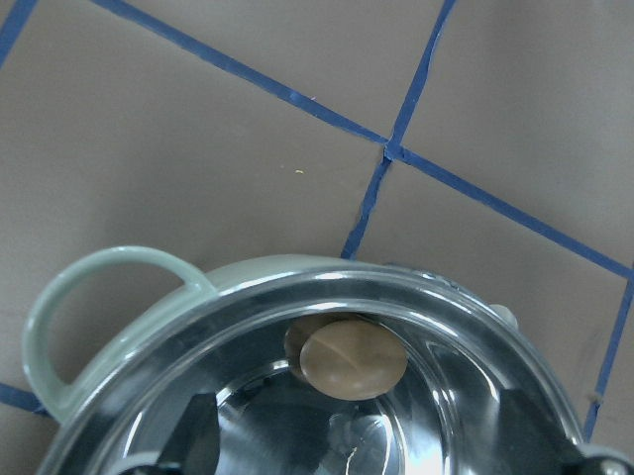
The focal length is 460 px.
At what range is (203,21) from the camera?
12.90 inches

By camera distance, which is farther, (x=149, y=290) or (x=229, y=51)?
(x=229, y=51)

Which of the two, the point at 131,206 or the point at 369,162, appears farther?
the point at 369,162

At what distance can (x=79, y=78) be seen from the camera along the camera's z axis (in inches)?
12.05

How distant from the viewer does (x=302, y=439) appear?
0.964 feet

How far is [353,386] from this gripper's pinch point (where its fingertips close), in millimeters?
97

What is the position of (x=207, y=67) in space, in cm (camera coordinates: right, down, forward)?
(-8.1, -12.1, 32.7)

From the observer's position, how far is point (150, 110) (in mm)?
316

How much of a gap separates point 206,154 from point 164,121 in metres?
0.036

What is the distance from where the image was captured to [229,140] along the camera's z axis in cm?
32.9

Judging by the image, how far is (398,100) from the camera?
14.27 inches

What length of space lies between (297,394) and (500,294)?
0.627 ft

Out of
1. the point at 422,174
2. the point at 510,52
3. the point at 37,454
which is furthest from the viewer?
the point at 510,52

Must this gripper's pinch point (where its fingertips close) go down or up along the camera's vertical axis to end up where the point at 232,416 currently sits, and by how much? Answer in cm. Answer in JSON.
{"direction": "down", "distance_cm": 5.3}

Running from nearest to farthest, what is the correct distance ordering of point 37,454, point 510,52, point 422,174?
point 37,454, point 422,174, point 510,52

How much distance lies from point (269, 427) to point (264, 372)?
3.6cm

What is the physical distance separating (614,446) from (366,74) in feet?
1.263

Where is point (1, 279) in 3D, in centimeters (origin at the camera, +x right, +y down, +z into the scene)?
(-20.4, 2.7, 29.0)

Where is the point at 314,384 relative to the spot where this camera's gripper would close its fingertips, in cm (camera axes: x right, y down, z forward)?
(-1.6, 2.4, 9.5)

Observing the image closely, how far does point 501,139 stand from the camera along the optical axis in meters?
0.384

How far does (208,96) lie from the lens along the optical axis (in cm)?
32.6

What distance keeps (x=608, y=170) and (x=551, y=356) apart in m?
0.175

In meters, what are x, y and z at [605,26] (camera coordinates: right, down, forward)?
(0.260, -0.192, 0.416)

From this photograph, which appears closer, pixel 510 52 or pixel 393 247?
pixel 393 247

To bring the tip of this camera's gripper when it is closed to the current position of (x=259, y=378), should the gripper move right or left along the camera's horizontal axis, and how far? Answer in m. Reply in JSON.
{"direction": "left", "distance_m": 0.051}

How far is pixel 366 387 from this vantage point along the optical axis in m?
0.255

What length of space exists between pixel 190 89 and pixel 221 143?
0.043 metres
